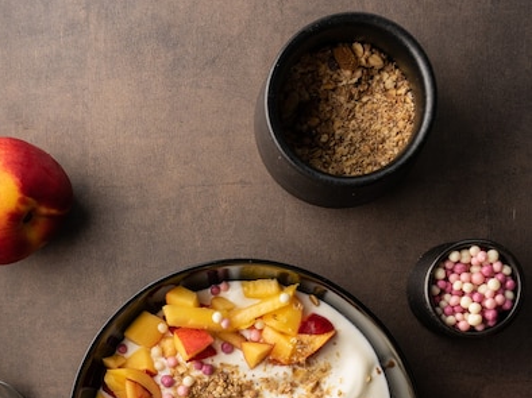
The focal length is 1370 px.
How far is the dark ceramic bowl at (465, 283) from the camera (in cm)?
74.0
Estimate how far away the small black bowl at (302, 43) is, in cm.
71.8
